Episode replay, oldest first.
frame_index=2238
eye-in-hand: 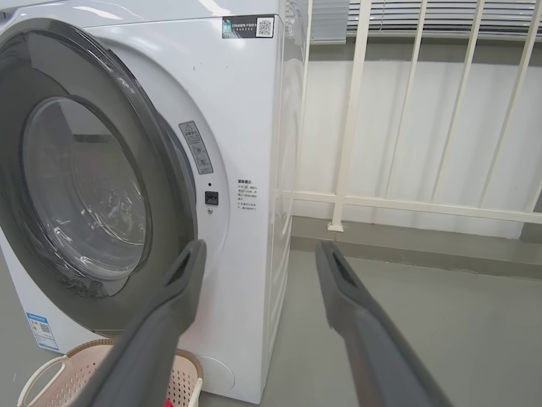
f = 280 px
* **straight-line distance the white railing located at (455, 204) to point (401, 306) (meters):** 0.64
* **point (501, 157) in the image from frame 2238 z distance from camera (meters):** 1.16
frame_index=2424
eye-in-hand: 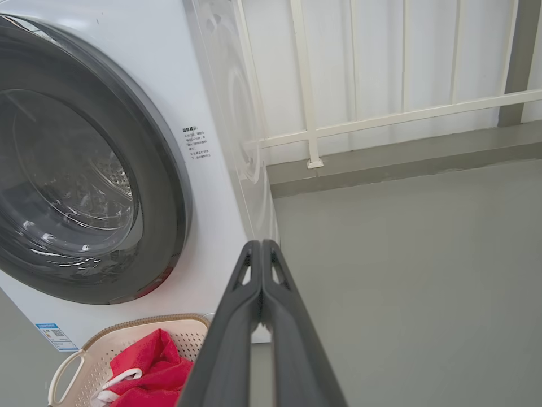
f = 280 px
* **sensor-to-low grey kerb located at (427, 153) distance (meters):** 1.26
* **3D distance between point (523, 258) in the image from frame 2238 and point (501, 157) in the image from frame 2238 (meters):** 0.43
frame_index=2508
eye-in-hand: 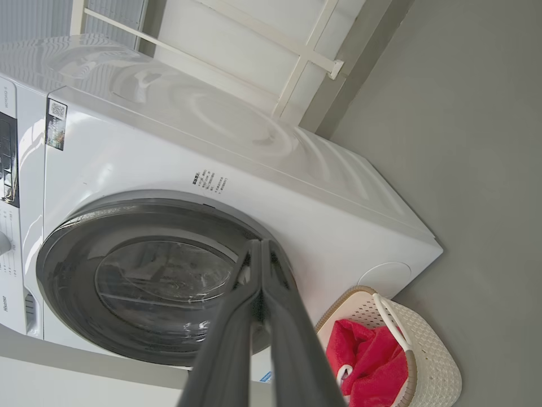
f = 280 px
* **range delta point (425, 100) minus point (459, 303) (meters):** 0.30
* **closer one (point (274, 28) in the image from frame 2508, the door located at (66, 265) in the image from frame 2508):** door located at (66, 265) in the image from frame 2508
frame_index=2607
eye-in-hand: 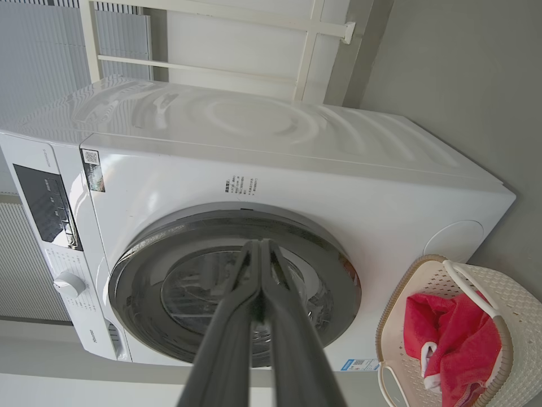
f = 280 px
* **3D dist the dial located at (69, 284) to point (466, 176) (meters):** 0.77
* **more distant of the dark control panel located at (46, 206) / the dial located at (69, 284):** dial
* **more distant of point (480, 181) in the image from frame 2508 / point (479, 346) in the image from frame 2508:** point (480, 181) in the image from frame 2508
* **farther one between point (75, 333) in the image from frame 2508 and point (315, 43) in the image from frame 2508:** point (315, 43) in the image from frame 2508
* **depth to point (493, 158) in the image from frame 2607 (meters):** 0.57
